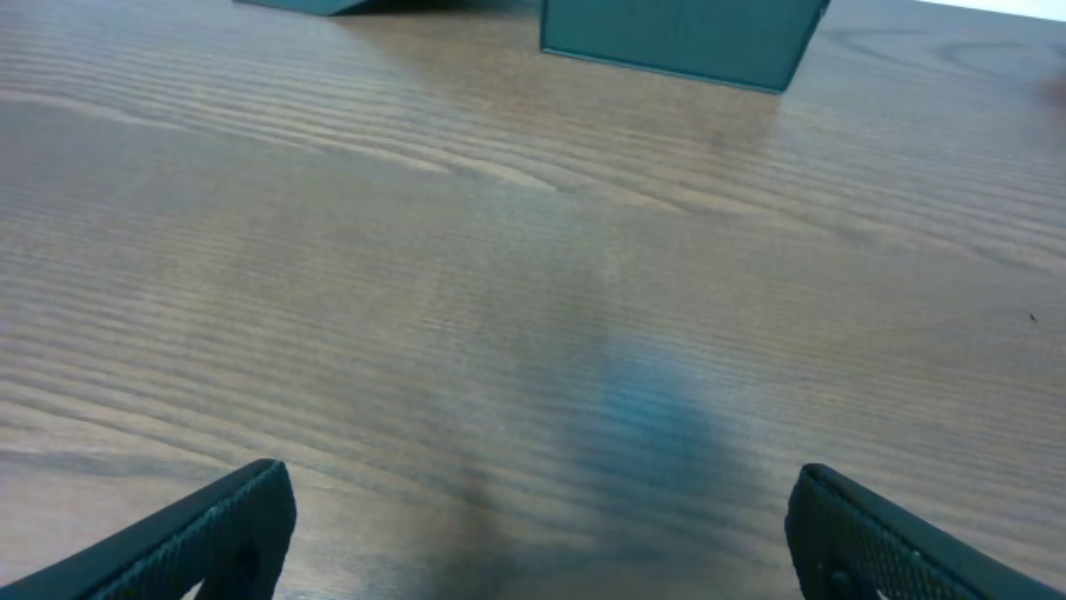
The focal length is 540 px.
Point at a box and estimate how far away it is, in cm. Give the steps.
Location: (730, 42)
Edge pixels: (542, 46), (805, 46)
Size in pixels = 805 - 542 = 263 px
True size ≈ 18.1 cm
Distance = focal length · true size / size in pixels = 540 · 18.1 / 263 = 37.2 cm
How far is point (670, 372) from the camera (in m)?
0.24
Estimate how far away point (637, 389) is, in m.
0.23
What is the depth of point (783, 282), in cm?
27.9
